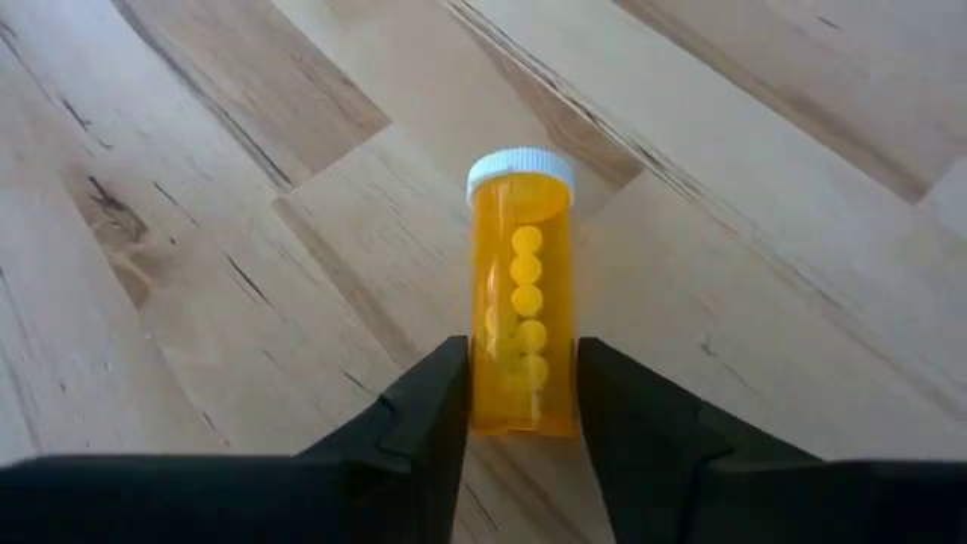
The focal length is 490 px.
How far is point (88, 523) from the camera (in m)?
0.035
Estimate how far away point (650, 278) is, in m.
0.127
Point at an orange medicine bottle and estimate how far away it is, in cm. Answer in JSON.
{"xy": [522, 179], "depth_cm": 10.8}
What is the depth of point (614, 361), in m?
0.090
